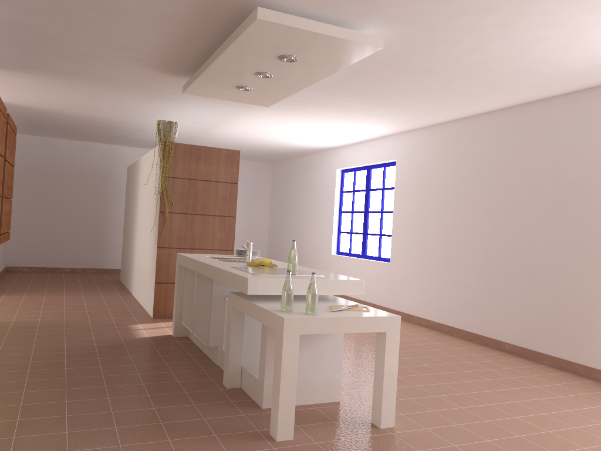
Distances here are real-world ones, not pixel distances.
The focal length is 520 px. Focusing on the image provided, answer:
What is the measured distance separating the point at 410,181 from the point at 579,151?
246 centimetres

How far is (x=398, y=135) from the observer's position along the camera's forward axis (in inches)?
282

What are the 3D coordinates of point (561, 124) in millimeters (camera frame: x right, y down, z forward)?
(2412, -929, 4802)

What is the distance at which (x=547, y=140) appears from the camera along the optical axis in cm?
494

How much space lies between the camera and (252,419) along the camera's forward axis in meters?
3.00

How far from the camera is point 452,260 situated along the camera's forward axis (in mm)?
6037

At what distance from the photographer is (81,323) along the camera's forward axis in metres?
5.36

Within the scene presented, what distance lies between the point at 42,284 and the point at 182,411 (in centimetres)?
598

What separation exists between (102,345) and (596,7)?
4389 mm

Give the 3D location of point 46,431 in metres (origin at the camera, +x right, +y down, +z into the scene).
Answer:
(-1.30, 1.05, 2.66)

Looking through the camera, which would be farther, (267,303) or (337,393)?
(337,393)

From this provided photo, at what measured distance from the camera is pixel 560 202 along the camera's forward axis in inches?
188

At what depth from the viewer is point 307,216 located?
9662 mm

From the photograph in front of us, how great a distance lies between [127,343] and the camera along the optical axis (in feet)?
15.2

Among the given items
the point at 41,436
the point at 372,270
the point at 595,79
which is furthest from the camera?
the point at 372,270

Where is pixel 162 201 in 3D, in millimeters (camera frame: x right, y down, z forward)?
(-1553, -275, 5874)

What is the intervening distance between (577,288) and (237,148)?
6.46m

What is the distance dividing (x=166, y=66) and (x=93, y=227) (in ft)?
20.1

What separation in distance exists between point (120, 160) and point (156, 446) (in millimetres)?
8413

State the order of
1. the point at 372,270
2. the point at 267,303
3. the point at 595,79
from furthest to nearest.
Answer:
the point at 372,270
the point at 595,79
the point at 267,303

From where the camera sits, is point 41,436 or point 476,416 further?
point 476,416

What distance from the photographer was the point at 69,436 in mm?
2618
